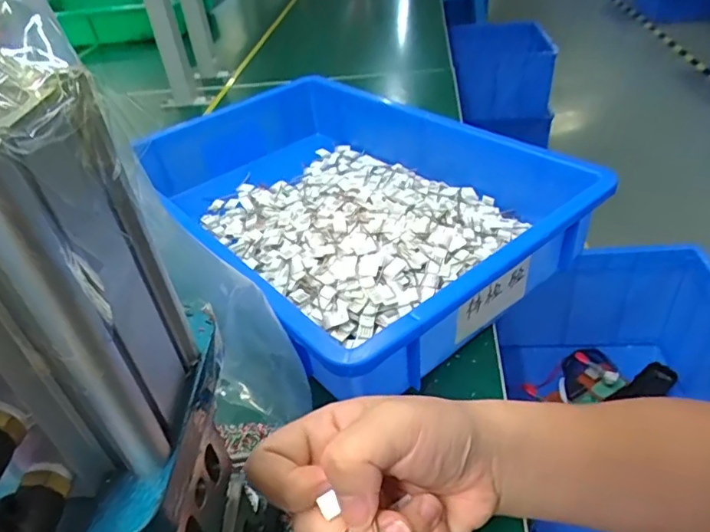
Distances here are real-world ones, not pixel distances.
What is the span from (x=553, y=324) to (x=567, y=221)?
2.306 ft

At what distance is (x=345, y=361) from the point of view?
0.31 metres

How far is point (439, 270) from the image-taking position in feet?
1.43

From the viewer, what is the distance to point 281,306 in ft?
1.15

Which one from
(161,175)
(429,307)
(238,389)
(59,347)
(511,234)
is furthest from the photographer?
(161,175)

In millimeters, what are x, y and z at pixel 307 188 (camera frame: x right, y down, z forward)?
(-53, -85, 596)

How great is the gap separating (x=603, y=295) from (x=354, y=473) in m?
0.92

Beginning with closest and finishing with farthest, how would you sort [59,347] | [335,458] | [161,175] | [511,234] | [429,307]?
[59,347]
[335,458]
[429,307]
[511,234]
[161,175]

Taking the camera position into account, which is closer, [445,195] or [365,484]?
[365,484]

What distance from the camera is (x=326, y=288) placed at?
0.43 metres

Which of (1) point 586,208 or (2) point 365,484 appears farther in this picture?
(1) point 586,208

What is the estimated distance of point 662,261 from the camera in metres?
0.97

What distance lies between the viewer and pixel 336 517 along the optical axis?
234 millimetres

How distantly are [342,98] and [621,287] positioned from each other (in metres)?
0.67

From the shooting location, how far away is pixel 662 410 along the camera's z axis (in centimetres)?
34.2

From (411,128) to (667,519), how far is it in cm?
41.1

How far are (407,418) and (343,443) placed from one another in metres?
0.03

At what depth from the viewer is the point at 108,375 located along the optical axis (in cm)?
13.8

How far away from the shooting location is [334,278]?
0.44 m

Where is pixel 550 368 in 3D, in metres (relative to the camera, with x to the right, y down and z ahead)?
(0.400, 0.209, 1.104)

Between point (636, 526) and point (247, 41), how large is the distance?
1.79 meters

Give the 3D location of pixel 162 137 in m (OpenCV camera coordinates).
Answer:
(-0.214, -0.143, 0.602)

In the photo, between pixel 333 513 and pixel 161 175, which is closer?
pixel 333 513
